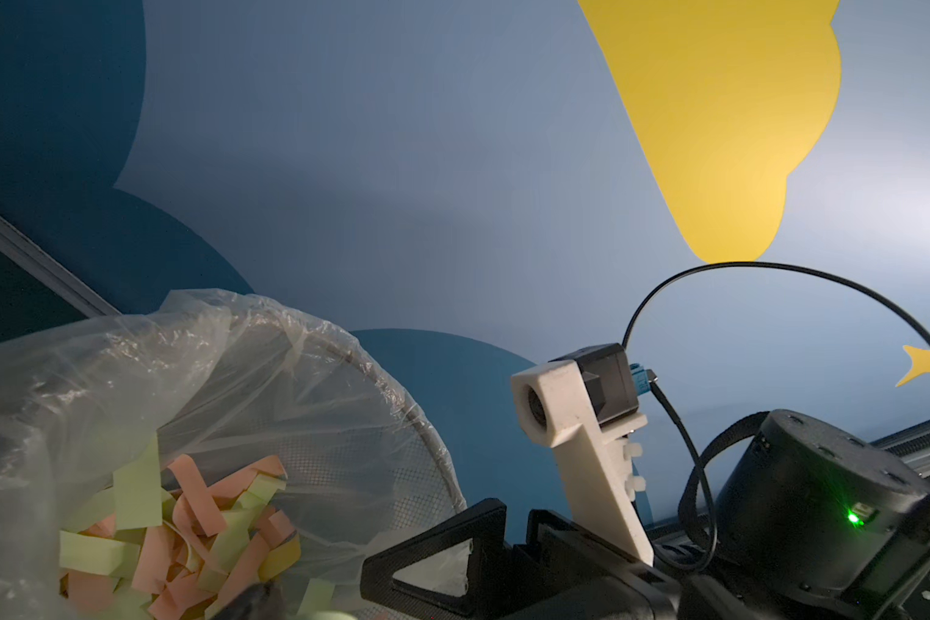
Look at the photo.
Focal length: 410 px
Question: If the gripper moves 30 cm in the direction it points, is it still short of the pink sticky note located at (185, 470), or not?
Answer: Nope

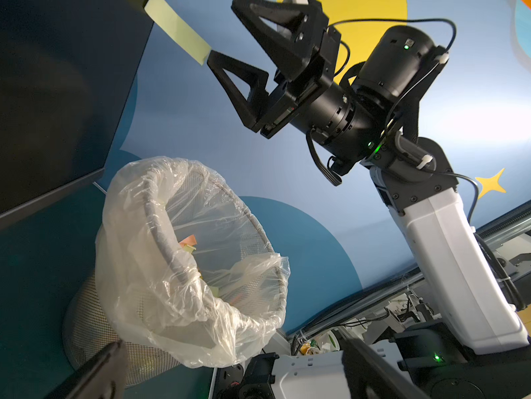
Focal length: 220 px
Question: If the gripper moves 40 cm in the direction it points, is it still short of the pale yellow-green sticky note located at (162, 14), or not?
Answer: Nope

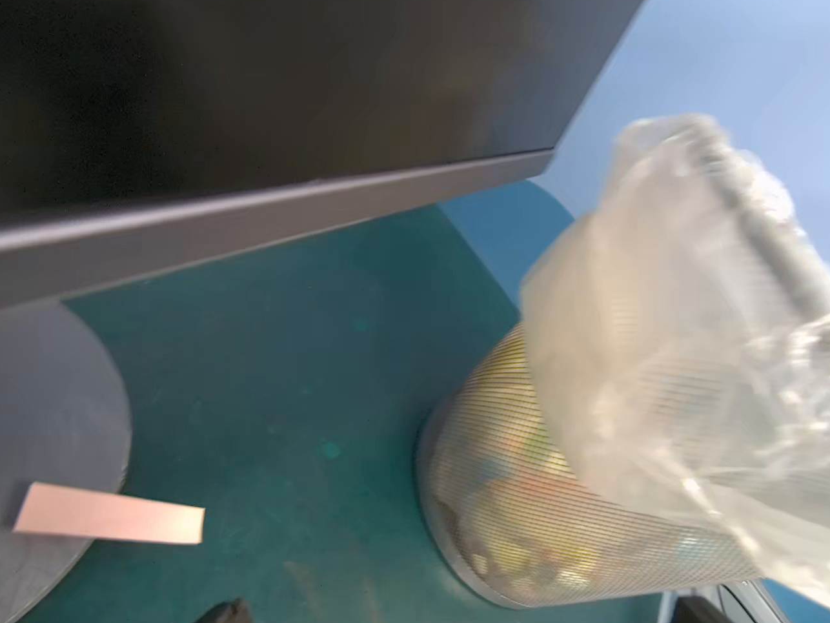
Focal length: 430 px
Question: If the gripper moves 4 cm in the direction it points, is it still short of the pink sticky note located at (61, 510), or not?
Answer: Yep

